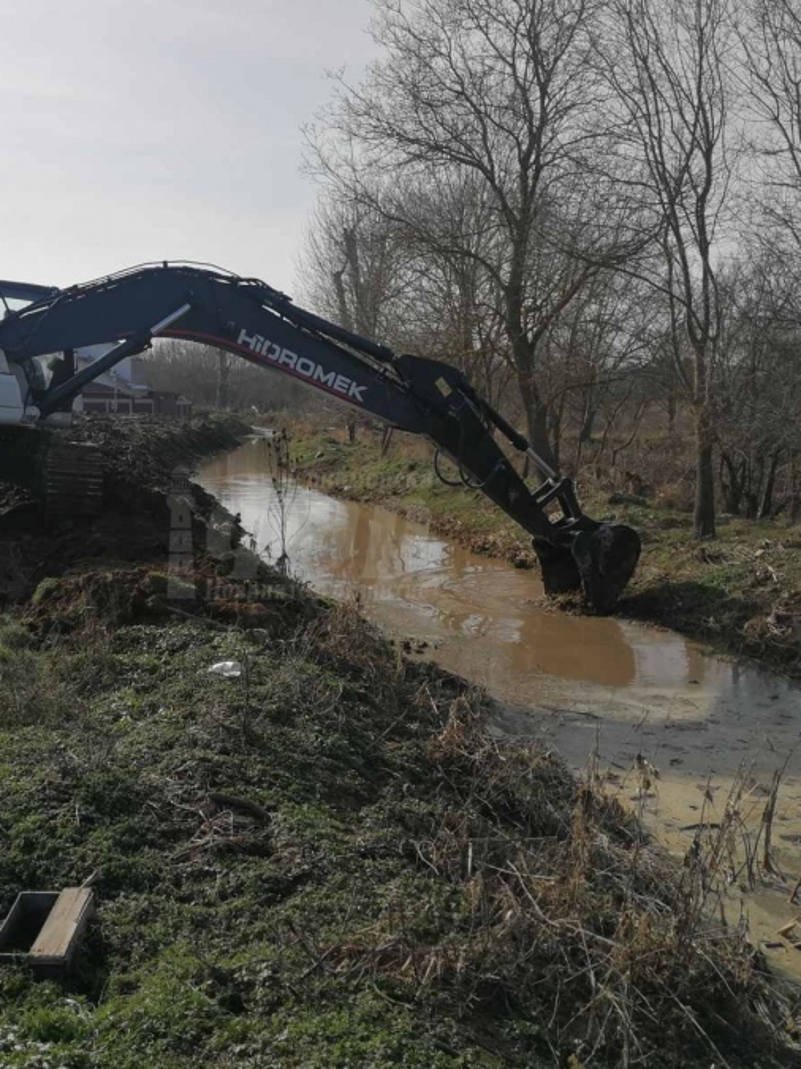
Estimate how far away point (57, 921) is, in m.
3.715
